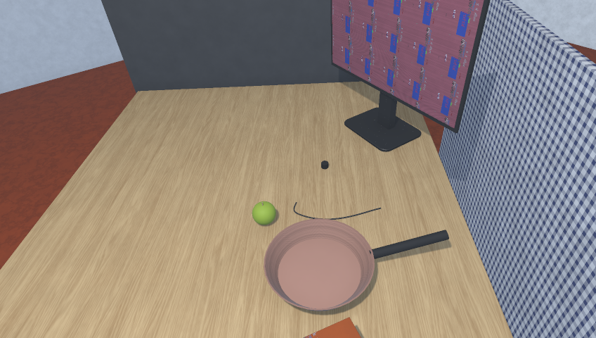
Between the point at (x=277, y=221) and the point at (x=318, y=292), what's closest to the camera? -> The point at (x=318, y=292), I think.
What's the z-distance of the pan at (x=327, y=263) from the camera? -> 858 mm.
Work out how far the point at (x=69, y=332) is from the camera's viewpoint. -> About 774 mm.
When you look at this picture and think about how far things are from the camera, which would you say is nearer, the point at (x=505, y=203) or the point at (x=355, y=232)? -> That's the point at (x=355, y=232).
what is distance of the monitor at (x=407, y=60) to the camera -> I'd say 1035 mm.
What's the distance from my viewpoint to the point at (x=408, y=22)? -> The depth is 981 mm.
